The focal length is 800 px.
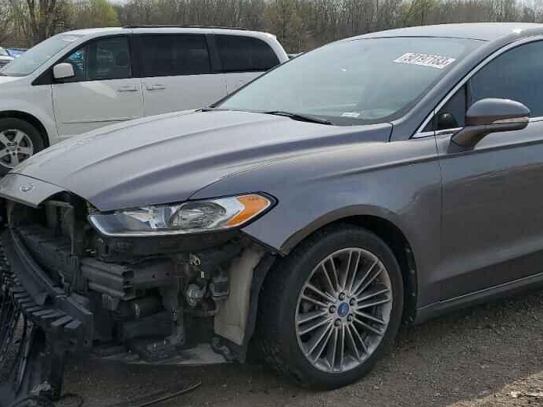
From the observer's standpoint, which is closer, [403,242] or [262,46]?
[403,242]

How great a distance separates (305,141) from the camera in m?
3.82

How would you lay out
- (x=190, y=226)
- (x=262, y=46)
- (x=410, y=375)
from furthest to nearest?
1. (x=262, y=46)
2. (x=410, y=375)
3. (x=190, y=226)

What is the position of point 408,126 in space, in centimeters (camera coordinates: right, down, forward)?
(69, -38, 399)

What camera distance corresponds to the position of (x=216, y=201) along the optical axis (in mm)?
3404

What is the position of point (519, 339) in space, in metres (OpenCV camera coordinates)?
(1.41, 0.77, 4.40)

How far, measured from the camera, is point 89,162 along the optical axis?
3.84 meters

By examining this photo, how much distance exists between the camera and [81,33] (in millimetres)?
10418

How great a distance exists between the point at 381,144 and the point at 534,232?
1.15 m

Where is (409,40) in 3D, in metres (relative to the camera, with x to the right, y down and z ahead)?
(0.83, -0.97, 4.77)

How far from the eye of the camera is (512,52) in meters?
4.47

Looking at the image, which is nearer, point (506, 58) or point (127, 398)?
point (127, 398)

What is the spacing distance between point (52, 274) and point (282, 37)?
210 feet

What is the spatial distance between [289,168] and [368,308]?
809 millimetres

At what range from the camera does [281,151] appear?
3.73 meters

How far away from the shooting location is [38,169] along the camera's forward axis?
4028mm

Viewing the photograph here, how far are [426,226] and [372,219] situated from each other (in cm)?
30

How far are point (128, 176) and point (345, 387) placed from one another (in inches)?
56.0

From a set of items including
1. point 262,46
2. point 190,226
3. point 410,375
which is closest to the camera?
point 190,226

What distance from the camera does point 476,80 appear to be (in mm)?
4246

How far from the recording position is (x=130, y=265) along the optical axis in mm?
3372

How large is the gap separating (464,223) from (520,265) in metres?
0.55

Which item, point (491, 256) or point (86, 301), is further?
point (491, 256)
